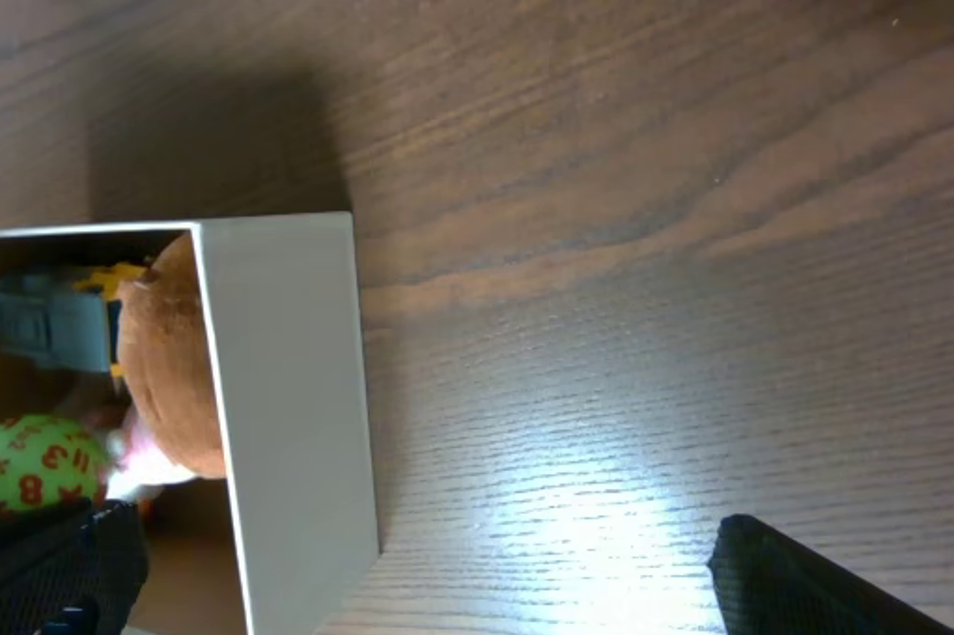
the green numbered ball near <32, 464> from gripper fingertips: 26.6 cm
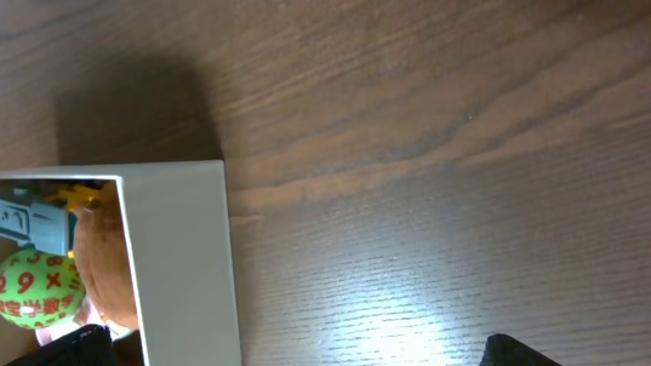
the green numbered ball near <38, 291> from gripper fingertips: 27.3 cm
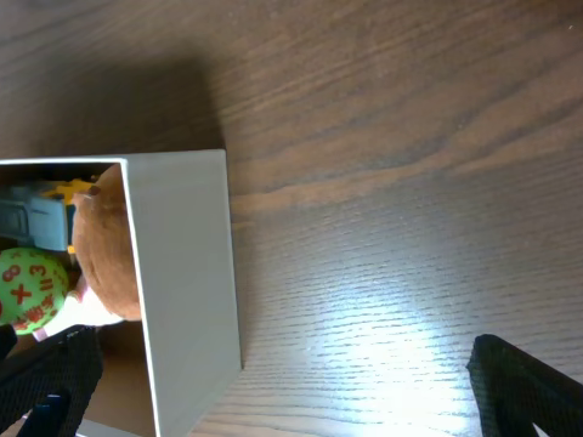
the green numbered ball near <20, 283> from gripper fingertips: 27.7 cm
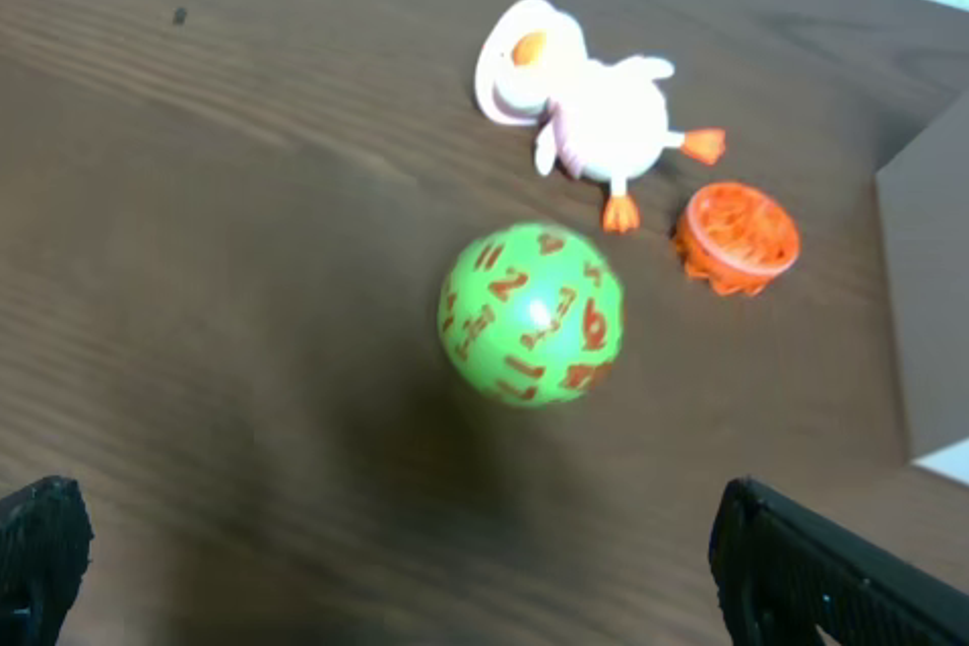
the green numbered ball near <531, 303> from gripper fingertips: 12.8 cm
